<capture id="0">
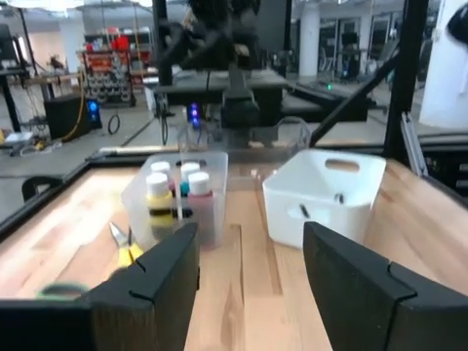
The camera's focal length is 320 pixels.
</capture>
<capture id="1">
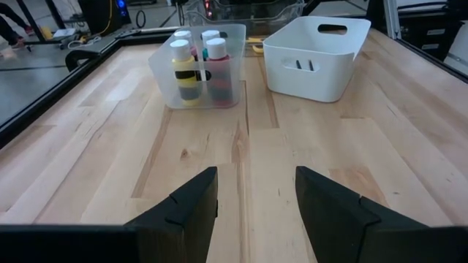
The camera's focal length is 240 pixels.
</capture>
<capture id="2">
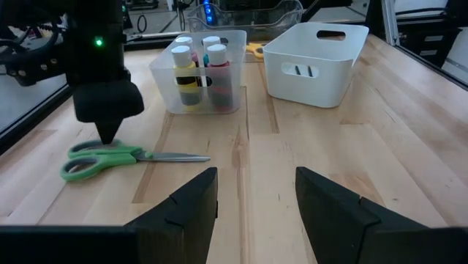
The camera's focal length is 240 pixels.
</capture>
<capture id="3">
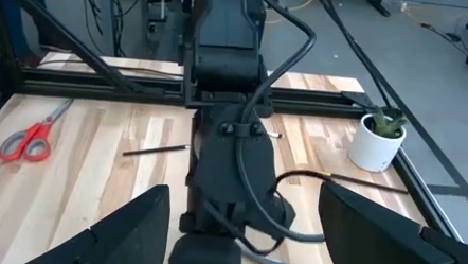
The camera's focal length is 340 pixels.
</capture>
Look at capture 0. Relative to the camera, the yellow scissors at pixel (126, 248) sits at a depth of 438 mm.
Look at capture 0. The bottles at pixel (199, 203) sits 388 mm from the camera.
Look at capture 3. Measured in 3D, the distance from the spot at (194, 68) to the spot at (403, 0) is 5273 mm.
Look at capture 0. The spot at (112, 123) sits 4852 mm from the camera.
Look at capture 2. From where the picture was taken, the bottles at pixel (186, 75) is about 350 mm away.
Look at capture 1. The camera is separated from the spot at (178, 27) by 747 mm.
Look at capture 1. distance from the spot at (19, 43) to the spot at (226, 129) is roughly 4688 mm
